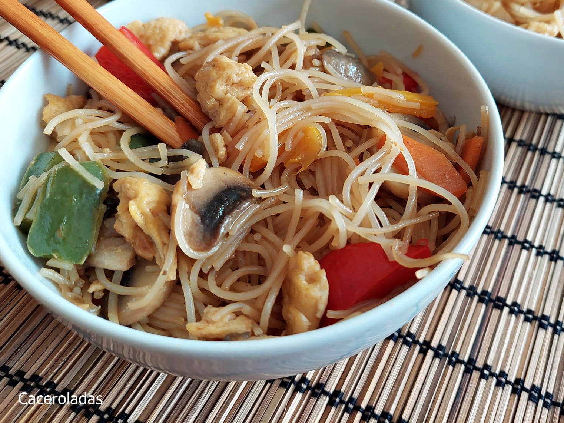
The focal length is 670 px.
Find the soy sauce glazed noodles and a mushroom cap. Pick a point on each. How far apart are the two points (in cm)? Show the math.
Soy sauce glazed noodles: at (250, 184), depth: about 19.6 cm
Mushroom cap: at (210, 210), depth: about 18.5 cm
Gap across the image: about 1.1 cm
Depth gap = 19.6 - 18.5 = 1.1 cm
Total distance = sqrt(gap across the image^2 + depth gap^2) = sqrt(1.1^2 + 1.1^2) = 1.6 cm
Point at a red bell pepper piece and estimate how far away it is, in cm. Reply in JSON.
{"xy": [365, 274], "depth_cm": 18.2}
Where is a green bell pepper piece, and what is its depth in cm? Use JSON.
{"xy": [68, 214], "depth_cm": 18.4}
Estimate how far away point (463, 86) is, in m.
0.223
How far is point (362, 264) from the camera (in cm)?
18.3
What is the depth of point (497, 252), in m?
0.234
